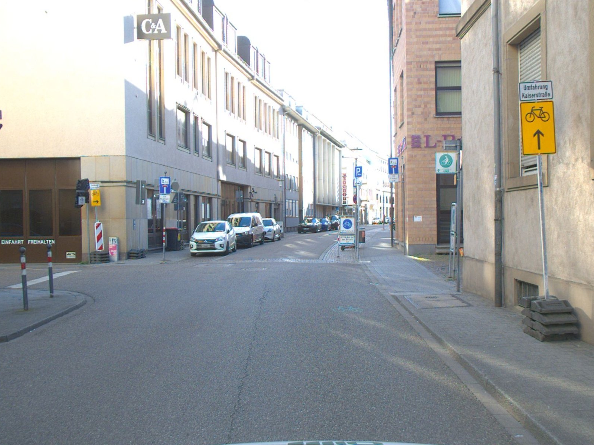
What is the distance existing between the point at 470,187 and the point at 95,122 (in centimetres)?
1715

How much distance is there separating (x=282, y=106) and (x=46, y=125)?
118 feet

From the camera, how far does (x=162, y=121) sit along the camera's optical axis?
28832mm

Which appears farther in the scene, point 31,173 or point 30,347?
point 31,173

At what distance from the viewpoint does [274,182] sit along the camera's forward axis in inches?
2178

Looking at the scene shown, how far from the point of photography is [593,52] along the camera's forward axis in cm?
673

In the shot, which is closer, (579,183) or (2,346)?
(579,183)

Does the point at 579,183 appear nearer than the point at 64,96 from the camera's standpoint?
Yes

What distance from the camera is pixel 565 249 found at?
24.7 feet

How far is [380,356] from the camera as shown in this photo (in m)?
6.74

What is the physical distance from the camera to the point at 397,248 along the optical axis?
28.0m

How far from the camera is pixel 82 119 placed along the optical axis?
24.2 m

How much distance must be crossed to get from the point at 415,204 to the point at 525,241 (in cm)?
1475

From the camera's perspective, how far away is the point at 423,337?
784 centimetres

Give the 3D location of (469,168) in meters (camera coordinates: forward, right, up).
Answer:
(11.96, 3.46, 1.04)

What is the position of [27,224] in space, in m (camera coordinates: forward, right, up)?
(24.72, -11.06, -0.06)

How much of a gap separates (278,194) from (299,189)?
1194cm

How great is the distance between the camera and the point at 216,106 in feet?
129

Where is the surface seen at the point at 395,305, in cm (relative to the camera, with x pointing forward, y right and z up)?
(1071, 176, -141)

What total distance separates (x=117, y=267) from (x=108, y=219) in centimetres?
427

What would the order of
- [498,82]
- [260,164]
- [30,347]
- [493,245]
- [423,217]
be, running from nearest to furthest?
[30,347] → [498,82] → [493,245] → [423,217] → [260,164]

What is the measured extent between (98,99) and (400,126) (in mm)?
12805

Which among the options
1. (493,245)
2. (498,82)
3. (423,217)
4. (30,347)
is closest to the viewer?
(30,347)
